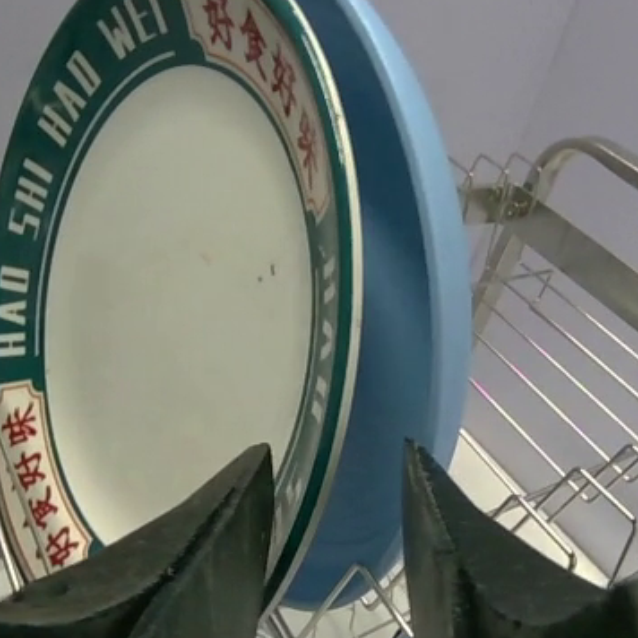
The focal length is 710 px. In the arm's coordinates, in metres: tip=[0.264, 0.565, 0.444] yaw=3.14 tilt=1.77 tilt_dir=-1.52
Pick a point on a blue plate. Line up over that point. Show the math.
Blue plate: pixel (414, 301)
Going straight down, the gripper lands at: (335, 461)
Gap right in the picture ≈ 0.009 m
Gap up in the picture ≈ 0.021 m
Picture right, in the arm's axes = (cos(yaw), sin(yaw)) = (cos(3.14), sin(3.14)) = (-1.000, 0.002)
Picture up, in the arm's axes = (-sin(yaw), cos(yaw)) = (-0.002, -1.000)
Move = gap right · picture right + gap up · picture up = 0.009 · (-1.000, 0.002) + 0.021 · (-0.002, -1.000) = (-0.009, -0.021) m
New position = tip + move = (0.264, 0.565) + (-0.009, -0.021) = (0.255, 0.544) m
Length of the move = √((-0.009)² + (-0.021)²) = 0.023 m
Lined up before the move (within 0.02 m)? 0.023 ≥ 0.02, so no
